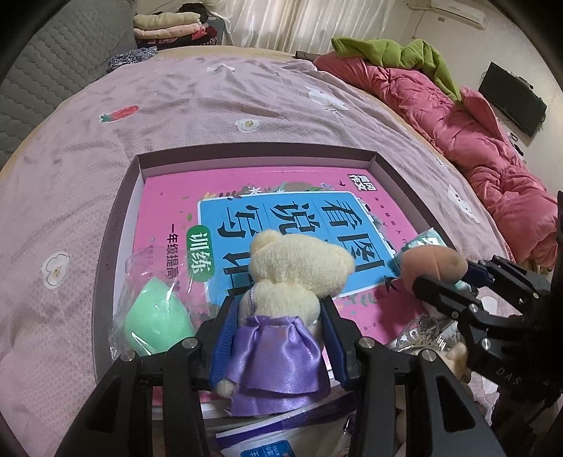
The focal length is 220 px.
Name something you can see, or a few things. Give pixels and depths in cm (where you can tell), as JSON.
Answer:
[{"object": "pink bedspread", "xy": [211, 105], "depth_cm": 28.2}, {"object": "shallow box", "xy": [116, 218], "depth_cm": 13.1}, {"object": "green garment", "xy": [405, 53]}, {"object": "red quilt", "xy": [475, 141]}, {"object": "green sponge", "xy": [155, 316], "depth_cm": 8.5}, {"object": "pink book", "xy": [169, 204], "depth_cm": 17.6}]

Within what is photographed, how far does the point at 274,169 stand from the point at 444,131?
72.6 centimetres

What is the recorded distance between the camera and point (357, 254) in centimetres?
18.2

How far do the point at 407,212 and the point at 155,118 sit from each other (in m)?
0.376

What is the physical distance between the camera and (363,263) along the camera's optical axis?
0.177 m

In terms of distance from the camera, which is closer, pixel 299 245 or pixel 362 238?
pixel 299 245

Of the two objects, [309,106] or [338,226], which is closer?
[338,226]

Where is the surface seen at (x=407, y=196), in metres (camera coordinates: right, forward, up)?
(0.158, 0.227, 0.061)

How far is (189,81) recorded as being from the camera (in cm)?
34.2

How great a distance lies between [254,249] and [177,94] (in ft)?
1.223

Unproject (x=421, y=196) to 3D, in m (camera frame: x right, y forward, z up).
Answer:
(0.221, 0.276, 0.077)

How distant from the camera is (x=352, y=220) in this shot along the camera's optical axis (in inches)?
8.14

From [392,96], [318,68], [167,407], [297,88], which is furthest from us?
[318,68]

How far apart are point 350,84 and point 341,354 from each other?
103.2cm

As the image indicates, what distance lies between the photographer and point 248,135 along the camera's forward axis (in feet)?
0.850

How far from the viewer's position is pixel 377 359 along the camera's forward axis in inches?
2.56

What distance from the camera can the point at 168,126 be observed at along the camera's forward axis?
24.2cm

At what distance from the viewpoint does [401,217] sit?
0.227m
